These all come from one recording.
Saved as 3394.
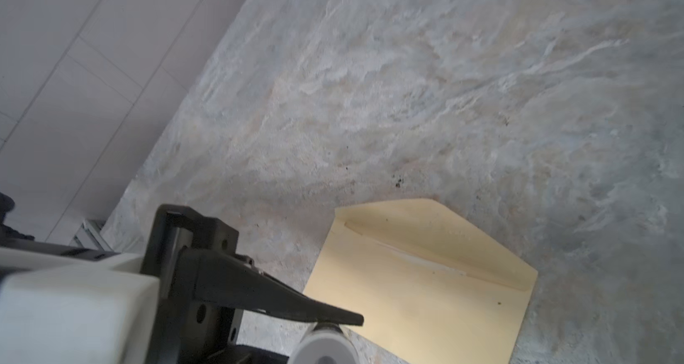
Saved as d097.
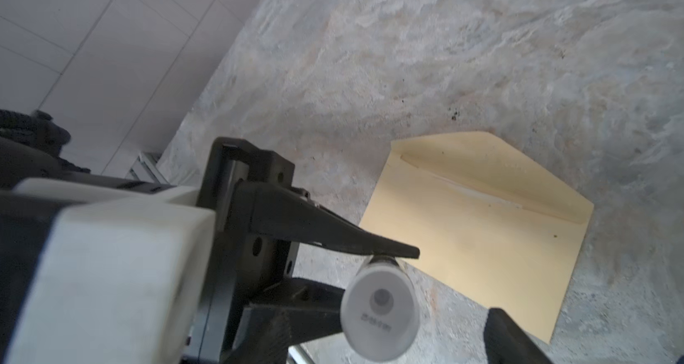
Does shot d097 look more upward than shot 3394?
no
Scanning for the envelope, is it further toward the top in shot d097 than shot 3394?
yes
